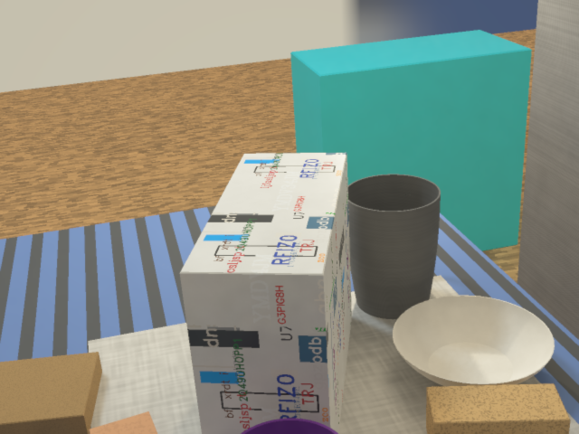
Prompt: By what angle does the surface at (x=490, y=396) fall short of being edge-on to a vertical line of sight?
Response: 90 degrees

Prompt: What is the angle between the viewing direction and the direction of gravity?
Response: 65 degrees

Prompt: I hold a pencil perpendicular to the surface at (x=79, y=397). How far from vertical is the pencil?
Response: 0 degrees

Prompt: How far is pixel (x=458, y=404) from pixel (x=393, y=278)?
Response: 7.6 inches

